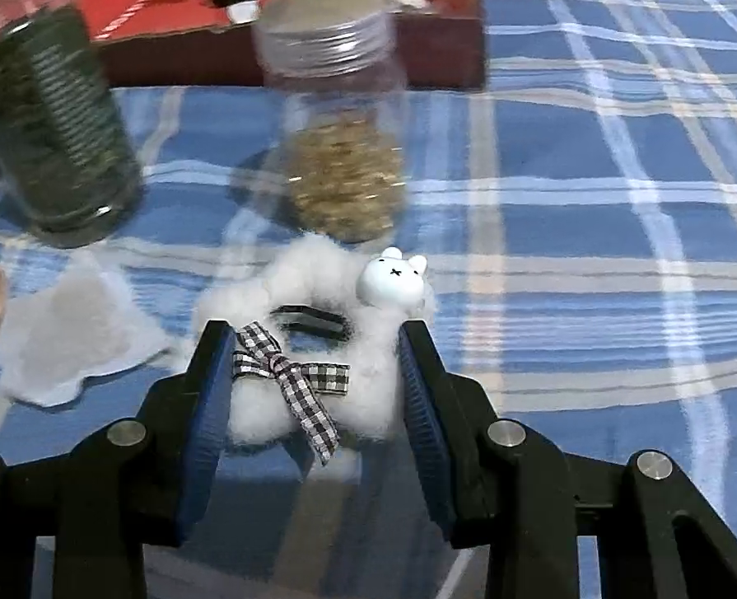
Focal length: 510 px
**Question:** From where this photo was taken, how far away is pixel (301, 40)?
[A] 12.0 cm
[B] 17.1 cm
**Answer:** A

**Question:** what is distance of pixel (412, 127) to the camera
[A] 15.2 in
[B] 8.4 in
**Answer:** B

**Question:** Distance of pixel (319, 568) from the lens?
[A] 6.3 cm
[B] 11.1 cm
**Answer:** B

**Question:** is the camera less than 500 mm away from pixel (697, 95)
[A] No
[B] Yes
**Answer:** B

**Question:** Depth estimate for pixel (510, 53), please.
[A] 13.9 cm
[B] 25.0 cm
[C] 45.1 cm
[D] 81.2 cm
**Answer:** B

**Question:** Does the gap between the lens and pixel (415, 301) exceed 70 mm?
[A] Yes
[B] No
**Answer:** A

